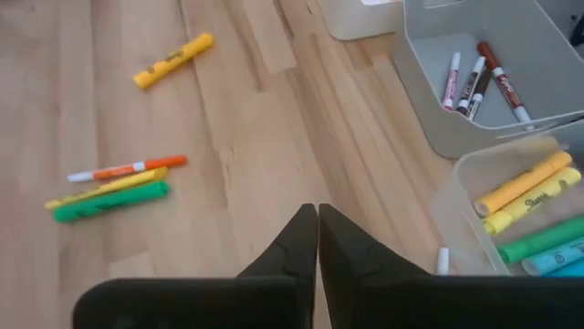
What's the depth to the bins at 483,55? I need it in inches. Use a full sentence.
The bins at 483,55 appears at a camera distance of 15.2 inches.

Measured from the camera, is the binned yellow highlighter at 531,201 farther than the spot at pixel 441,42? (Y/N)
N

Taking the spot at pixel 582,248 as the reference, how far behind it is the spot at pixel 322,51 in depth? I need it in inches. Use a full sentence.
Taking the spot at pixel 582,248 as the reference, the spot at pixel 322,51 is farther away by 5.3 inches.

